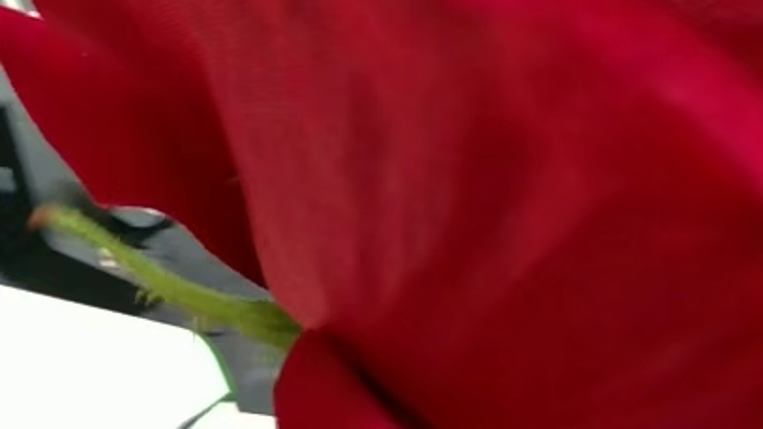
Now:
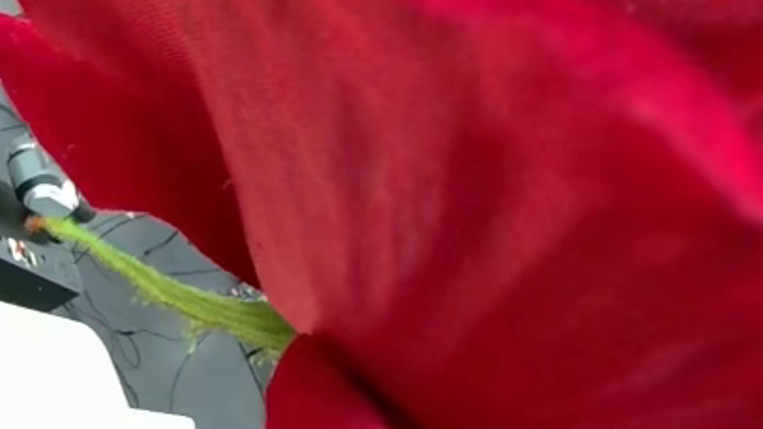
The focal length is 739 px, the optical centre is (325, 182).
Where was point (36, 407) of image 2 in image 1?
[148, 412]
